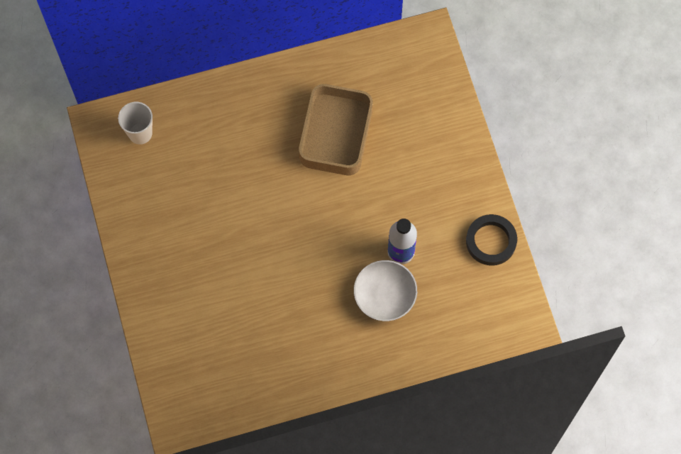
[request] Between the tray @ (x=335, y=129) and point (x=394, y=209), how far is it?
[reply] I get 0.7 feet.
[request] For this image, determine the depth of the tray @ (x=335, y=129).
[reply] That's 11.8 feet.
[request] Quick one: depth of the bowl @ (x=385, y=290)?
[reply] The camera is 11.4 feet from the bowl @ (x=385, y=290).
